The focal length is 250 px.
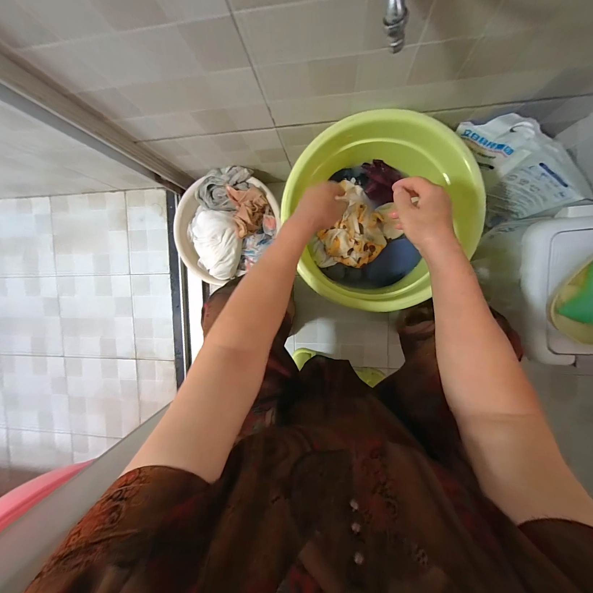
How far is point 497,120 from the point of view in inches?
18.32

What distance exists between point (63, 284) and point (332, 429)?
1112 millimetres

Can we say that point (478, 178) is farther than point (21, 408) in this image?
No

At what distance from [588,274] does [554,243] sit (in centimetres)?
6.7

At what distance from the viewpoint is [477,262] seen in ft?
1.989

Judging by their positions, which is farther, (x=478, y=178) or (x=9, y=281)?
(x=9, y=281)

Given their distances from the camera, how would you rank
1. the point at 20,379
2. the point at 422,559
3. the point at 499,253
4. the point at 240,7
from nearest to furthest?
the point at 422,559
the point at 240,7
the point at 499,253
the point at 20,379

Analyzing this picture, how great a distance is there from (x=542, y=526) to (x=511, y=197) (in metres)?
0.667

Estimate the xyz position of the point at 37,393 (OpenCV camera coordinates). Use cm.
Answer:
(-100.0, 37.3, 97.1)

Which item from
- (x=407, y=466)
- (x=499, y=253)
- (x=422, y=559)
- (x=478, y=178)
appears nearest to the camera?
(x=422, y=559)

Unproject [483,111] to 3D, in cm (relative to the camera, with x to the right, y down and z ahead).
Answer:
(35.5, -35.0, 47.7)

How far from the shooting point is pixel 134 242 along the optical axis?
0.877 meters

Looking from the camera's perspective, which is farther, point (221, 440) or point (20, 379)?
point (20, 379)

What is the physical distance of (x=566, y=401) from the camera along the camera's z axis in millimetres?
783

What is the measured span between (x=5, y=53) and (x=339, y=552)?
697mm

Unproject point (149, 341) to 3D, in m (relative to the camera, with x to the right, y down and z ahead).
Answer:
(-0.530, 0.164, 0.908)

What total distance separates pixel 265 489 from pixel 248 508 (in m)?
0.025

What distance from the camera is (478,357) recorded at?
29.7cm

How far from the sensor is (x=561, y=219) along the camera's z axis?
1.369 ft

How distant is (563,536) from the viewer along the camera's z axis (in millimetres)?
192

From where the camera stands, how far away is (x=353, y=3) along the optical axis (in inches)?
11.14

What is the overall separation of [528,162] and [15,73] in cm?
88.5

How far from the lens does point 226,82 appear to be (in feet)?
1.321
